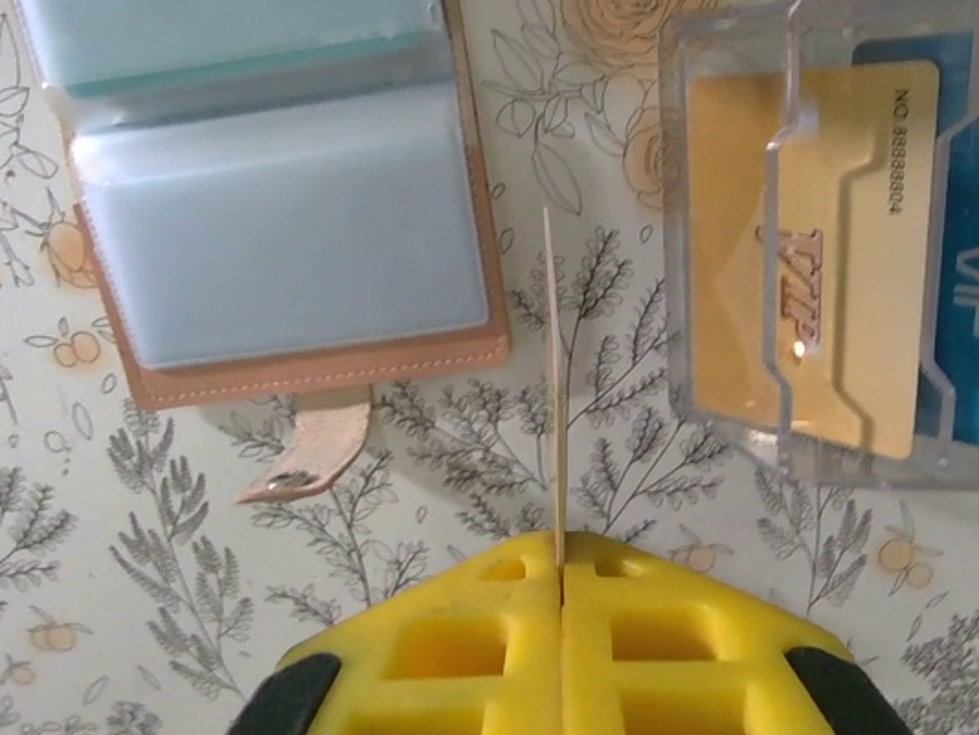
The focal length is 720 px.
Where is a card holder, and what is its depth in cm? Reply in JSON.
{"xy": [241, 19], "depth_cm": 16.5}
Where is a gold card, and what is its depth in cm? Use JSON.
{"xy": [858, 175], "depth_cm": 15.0}
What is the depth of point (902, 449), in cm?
15.8
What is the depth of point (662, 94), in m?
0.181
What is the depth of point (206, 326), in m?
0.186
